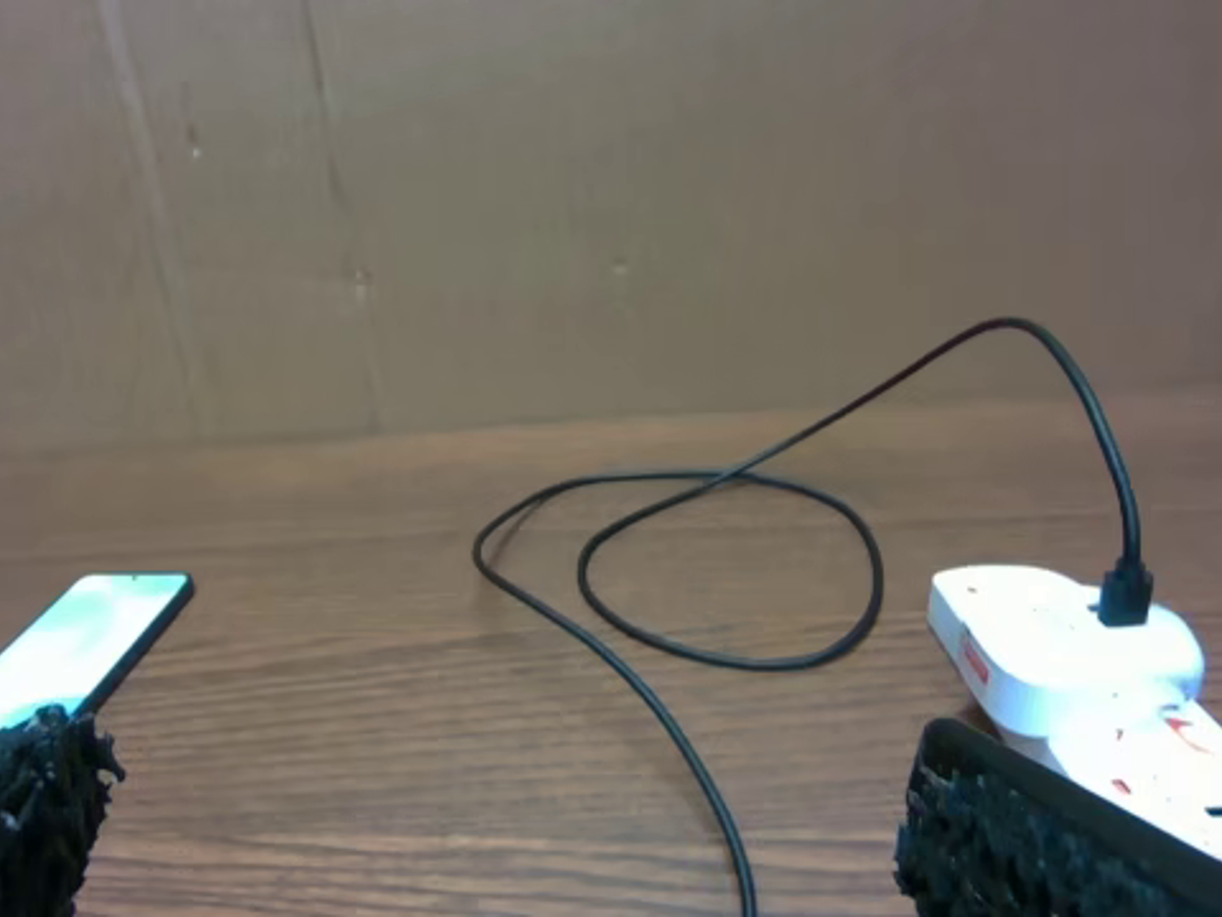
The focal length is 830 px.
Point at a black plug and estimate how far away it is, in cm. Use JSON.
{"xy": [1126, 584], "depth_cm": 27.7}
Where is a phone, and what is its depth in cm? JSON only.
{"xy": [64, 663], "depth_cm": 41.1}
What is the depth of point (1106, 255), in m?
0.553
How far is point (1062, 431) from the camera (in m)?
0.529
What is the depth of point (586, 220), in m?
0.573
